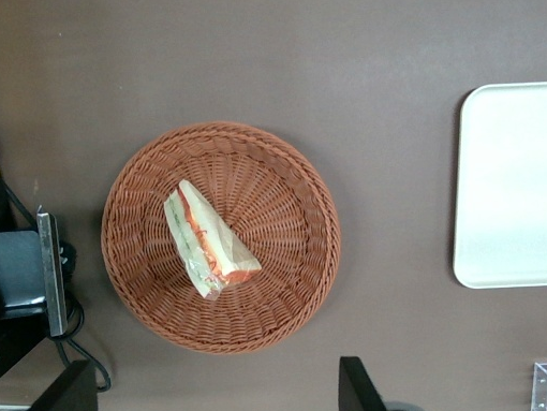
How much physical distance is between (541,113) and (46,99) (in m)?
0.623

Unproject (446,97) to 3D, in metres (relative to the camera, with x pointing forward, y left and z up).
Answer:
(0.525, -0.216, 0.135)

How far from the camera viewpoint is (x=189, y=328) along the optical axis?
1.792 ft

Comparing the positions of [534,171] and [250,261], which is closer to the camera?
[250,261]

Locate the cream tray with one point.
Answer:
(533, 180)

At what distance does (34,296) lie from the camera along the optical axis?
1.677 feet

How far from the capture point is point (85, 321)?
1.921ft

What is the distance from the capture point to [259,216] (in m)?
0.543

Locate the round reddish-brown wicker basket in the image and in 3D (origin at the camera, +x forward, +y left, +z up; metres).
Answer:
(290, 272), at (0.557, -0.022, -0.090)

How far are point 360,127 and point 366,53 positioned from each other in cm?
8.9

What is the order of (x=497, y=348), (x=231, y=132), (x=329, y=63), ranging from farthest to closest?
(x=497, y=348) > (x=329, y=63) > (x=231, y=132)

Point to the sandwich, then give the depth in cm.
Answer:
(207, 238), 46.3 cm

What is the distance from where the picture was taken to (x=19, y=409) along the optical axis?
0.609 m

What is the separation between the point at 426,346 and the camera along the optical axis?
1.921 ft

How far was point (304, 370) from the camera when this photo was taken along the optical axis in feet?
1.953

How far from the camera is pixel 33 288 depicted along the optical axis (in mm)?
510

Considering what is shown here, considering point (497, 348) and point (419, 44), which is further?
point (497, 348)

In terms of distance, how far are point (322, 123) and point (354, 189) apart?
0.310 ft

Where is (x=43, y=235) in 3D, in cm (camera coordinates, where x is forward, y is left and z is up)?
(48.2, 26.9, -3.5)

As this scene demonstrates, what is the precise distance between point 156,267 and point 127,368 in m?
0.171
